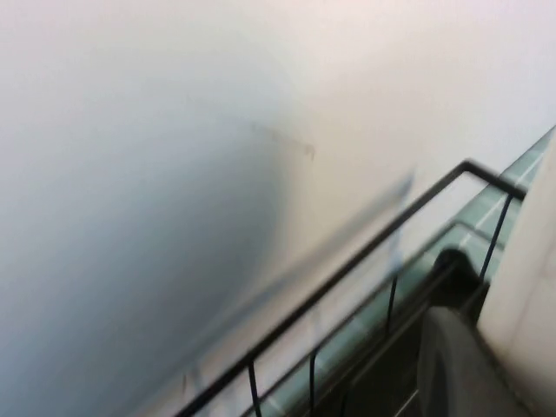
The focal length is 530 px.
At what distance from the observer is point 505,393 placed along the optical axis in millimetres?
80

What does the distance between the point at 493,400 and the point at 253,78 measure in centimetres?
15.2

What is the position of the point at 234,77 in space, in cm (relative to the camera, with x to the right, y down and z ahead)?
(-1.7, -5.0, 19.4)

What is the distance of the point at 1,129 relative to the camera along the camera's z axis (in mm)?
142

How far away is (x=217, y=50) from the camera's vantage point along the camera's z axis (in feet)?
0.600

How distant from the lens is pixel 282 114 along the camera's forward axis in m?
0.225

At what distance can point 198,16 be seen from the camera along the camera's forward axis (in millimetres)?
170

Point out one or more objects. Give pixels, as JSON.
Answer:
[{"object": "pale plate", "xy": [526, 287]}]

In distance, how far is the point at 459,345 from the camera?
0.311 feet

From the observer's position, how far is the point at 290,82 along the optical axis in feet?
0.718

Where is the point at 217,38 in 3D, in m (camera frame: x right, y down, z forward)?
(-0.021, -0.059, 0.180)

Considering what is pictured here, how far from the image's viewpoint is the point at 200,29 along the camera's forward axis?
173 millimetres
